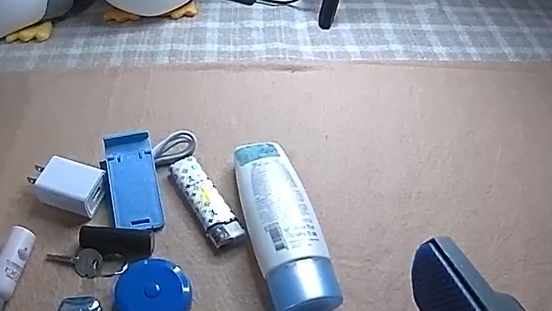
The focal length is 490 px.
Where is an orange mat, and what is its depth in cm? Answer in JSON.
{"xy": [481, 149], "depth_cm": 36.9}
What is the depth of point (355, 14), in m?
0.528
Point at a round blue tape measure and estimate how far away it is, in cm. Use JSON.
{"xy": [151, 297], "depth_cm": 29.0}
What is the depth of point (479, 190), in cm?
33.9
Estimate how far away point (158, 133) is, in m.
0.413
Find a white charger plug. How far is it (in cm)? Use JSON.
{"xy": [68, 186], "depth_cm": 34.7}
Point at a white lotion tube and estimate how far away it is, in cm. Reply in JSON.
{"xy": [285, 229], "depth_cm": 30.3}
